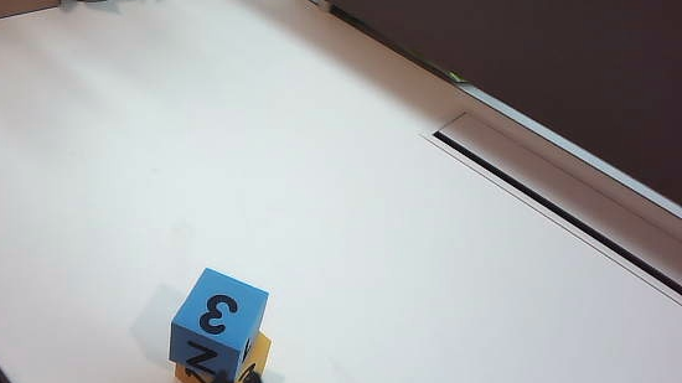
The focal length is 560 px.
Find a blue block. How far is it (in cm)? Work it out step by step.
Position in the image: (220, 315)
Endpoints: (197, 370), (235, 278)
Size in pixels = √((235 - 197)² + (370 - 278)²) = 100 px
Physical size ≈ 6.7 cm
Depth = focal length × physical size / size in pixels = 560 × 6.7 / 100 = 37.5 cm
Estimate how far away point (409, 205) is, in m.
0.641
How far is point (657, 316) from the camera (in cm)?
58.3
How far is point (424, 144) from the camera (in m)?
0.732
